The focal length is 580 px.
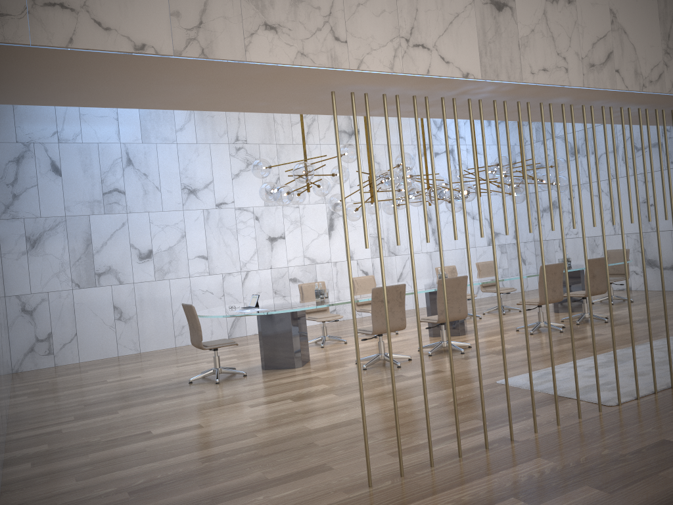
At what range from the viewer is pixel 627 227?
12.8 m

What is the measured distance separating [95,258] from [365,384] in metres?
6.01

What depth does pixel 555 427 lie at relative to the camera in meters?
4.37

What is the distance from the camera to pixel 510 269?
10.8 metres

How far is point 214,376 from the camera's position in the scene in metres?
7.59

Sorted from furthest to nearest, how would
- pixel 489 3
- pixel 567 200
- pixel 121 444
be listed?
pixel 567 200
pixel 121 444
pixel 489 3

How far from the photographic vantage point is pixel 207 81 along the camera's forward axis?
10.9ft

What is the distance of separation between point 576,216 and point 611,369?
8830mm

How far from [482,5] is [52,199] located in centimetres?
831

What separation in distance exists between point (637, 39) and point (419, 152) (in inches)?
87.8

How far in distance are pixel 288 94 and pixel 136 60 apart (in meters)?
1.10

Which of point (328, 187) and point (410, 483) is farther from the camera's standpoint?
point (328, 187)

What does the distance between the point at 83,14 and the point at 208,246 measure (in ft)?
28.0

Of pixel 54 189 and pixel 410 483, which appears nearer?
pixel 410 483

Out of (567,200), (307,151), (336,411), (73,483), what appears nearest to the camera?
(73,483)

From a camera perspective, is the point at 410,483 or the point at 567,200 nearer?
the point at 410,483

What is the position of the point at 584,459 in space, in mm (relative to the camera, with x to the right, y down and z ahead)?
(1576, 1317, 3702)

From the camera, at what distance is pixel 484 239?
14337 millimetres

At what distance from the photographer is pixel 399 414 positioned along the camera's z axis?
5080 mm

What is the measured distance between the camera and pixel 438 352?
779 centimetres

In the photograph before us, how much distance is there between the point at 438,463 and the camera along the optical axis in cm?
388

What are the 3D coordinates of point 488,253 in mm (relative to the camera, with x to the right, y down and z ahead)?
(3753, 24, 14377)

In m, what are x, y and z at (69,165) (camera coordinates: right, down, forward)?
(-4.56, -1.49, 9.96)
